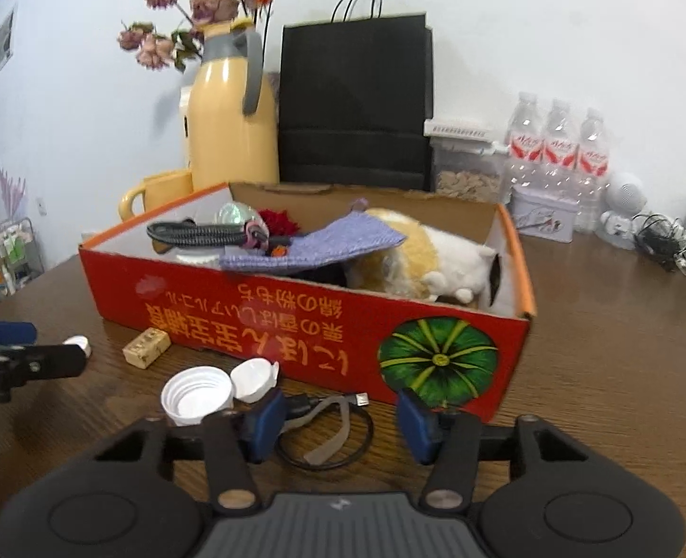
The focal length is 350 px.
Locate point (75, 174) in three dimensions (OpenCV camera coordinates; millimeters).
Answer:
(-976, -413, 981)

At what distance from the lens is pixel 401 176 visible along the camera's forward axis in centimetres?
53.6

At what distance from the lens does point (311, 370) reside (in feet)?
0.641

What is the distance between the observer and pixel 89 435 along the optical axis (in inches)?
6.09

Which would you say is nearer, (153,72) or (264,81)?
(264,81)

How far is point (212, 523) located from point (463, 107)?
66.6 cm

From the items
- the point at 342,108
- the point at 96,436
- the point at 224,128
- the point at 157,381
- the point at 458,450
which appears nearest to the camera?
the point at 458,450

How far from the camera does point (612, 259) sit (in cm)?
41.6

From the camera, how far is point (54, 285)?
342 millimetres

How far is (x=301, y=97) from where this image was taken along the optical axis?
21.54 inches

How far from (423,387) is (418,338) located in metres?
0.032

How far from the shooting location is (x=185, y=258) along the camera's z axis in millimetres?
238

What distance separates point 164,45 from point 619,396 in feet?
2.502

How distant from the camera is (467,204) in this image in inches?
13.43

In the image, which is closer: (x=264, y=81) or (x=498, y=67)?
(x=264, y=81)

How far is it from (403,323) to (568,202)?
17.52 inches

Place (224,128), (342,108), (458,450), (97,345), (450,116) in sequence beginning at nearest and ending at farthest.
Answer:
(458,450), (97,345), (224,128), (342,108), (450,116)

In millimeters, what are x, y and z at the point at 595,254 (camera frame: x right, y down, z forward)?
(379, -47, 434)

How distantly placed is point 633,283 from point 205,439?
1.630ft

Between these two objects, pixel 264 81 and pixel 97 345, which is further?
pixel 264 81

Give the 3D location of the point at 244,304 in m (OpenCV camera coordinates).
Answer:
(-0.054, 0.013, 0.189)

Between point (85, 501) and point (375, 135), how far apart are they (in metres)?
0.563

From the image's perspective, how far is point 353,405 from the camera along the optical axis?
18.0cm
